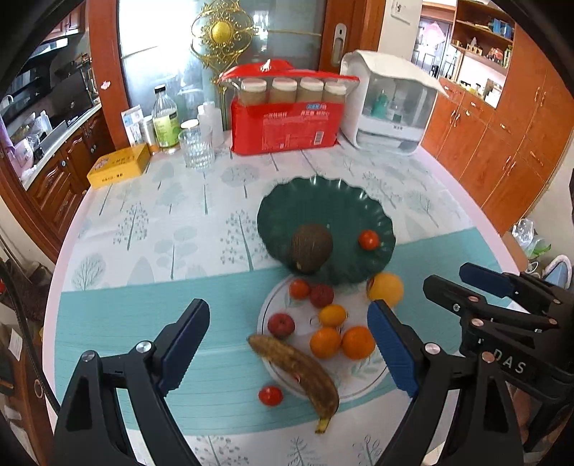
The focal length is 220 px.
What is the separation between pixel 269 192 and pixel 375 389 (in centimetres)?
39.5

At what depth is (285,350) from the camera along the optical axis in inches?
9.25

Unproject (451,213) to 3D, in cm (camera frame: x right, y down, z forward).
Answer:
(43.6, -7.8, 45.7)

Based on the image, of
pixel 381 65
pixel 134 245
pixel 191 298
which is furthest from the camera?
pixel 381 65

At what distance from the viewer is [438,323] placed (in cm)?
28.7

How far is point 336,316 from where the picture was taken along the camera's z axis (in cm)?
26.8

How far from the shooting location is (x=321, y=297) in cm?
28.6

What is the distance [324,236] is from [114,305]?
35.3 cm

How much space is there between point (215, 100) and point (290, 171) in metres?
0.358

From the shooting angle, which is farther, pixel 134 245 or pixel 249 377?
pixel 134 245

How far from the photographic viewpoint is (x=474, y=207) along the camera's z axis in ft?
1.612

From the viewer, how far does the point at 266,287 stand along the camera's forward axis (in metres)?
0.316

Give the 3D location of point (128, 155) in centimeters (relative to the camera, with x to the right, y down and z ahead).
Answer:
(-42.0, -23.6, 44.7)

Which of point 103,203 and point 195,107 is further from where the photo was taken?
point 195,107

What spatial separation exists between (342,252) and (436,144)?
7.206ft

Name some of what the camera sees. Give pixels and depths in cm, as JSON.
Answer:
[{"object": "white plate", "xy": [362, 384], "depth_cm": 23.6}, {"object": "red apple", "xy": [281, 324], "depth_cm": 25.8}]

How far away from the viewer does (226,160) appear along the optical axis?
0.508m

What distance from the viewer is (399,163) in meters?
0.567
